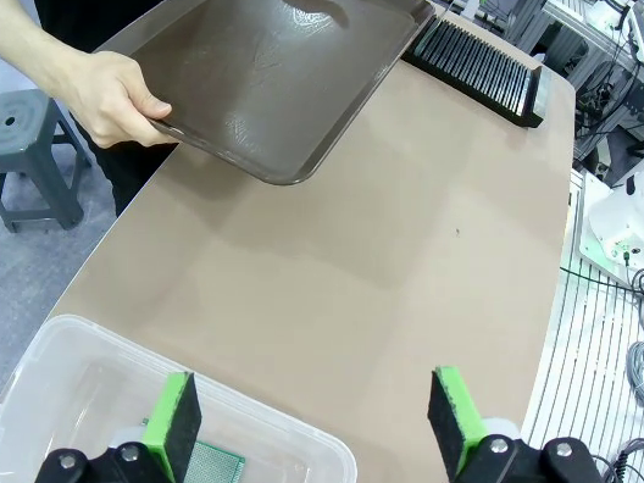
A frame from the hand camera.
Which of the point at <292, 316> and the point at <495, 217> is at the front, depth-wise? point at <292, 316>
How far into the scene is the point at <123, 34>, counting from the camera, in cm? 42.6
depth of the point at <506, 31>
Answer in cm. 228.3
What's the distance to the point at <523, 293> from the camera position, in cm? 59.6
Could you estimate how far the point at <339, 181> is from the camera, in cm? 61.2
Along the viewing direction, how far away is the point at <634, 439>, in cm? 66.7
I want to know how far the point at <292, 316> is from the point at <339, 181>. Answer in cm. 20.8
